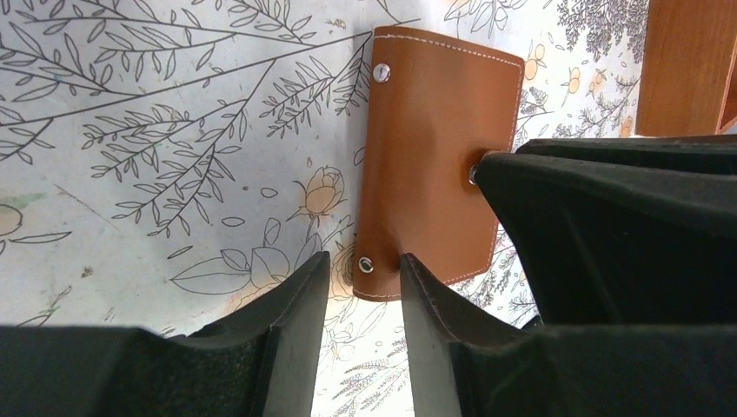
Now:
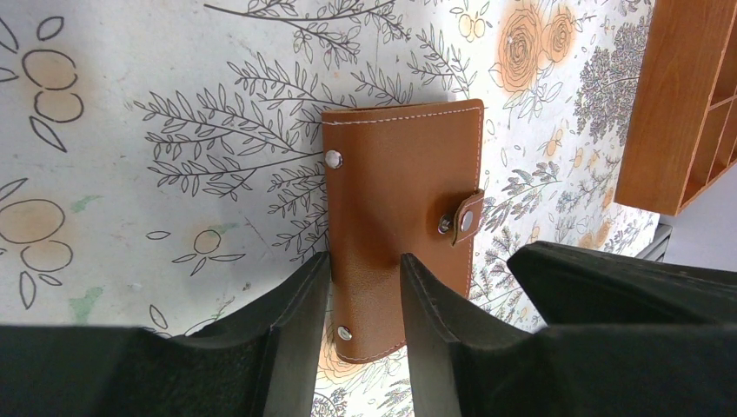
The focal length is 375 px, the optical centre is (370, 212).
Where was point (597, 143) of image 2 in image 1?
[600, 61]
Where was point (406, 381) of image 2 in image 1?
[367, 366]
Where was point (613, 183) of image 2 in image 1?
[631, 111]
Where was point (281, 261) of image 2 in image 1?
[134, 237]
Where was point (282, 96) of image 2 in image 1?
[66, 15]
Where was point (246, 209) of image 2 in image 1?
[53, 174]
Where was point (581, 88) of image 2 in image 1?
out of view
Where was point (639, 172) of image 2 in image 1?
[663, 93]
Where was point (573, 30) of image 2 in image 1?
out of view
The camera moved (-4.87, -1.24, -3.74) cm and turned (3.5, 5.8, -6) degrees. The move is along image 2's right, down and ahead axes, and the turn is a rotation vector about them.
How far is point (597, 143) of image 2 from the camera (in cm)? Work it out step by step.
In image 1: (600, 61)
Lens distortion: small
Without the rotation = (600, 61) rotated by (-3.5, -5.8, 6) degrees = (559, 115)
Shift in x = 559 - 597 = -38 px
Pixels from centre = 559 - 370 = 189 px
Depth = (focal length * move right - pixels from centre * move ahead) / shift = (375 * (-4.87) - 189 * (-3.74)) / (-38) = (-1826.25 - (-706.86)) / (-38) = -1119.39 / (-38) = 29.5 cm
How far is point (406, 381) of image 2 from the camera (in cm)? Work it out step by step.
In image 1: (367, 366)
Lens distortion: small
Without the rotation = (367, 366) rotated by (-3.5, -5.8, 6) degrees = (310, 392)
Shift in x = 310 - 406 = -96 px
Pixels from centre = 310 - 370 = -60 px
Depth = (focal length * move right - pixels from centre * move ahead) / shift = (375 * (-4.87) - (-60) * (-3.74)) / (-96) = (-1826.25 - 224.4) / (-96) = -2050.65 / (-96) = 21.4 cm
